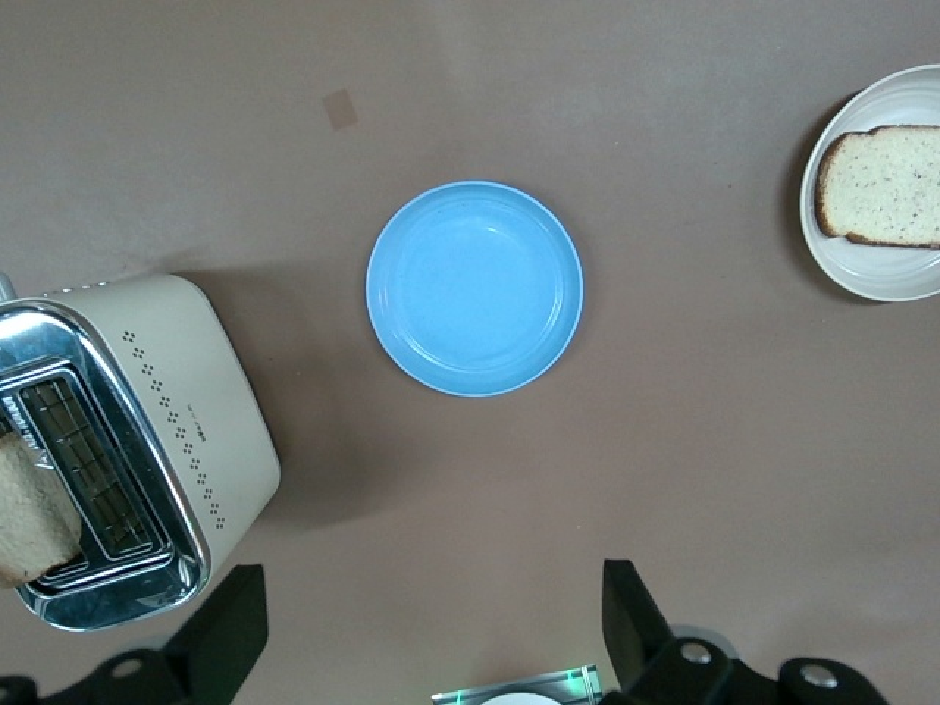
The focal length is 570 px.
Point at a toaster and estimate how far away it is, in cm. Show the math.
Location: (178, 413)
Opposite edges: (126, 281), (155, 614)
Span in pixels = sqrt((155 - 126)^2 + (614 - 281)^2) = 334 px
Real span ≈ 26.3 cm
Depth = focal length * real span / span in pixels = 570 * 26.3 / 334 = 44.9 cm
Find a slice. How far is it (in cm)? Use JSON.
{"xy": [881, 182], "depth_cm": 50.0}
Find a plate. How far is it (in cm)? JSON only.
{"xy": [845, 270], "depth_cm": 52.5}
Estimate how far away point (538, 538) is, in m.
0.611
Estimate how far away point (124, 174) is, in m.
0.519
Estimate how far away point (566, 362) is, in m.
0.561
